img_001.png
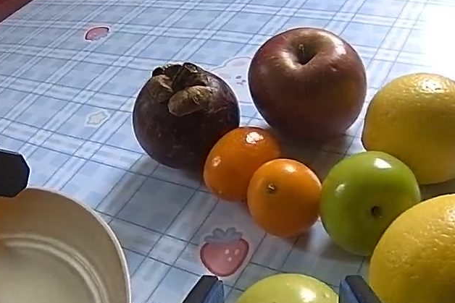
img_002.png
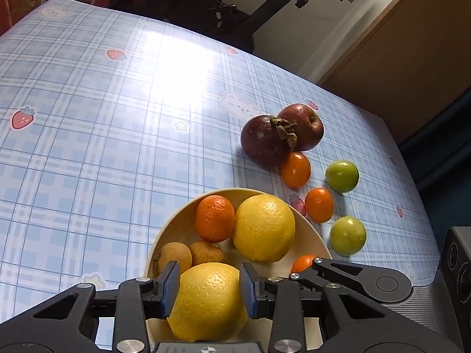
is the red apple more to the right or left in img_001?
right

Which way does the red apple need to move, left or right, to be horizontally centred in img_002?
left

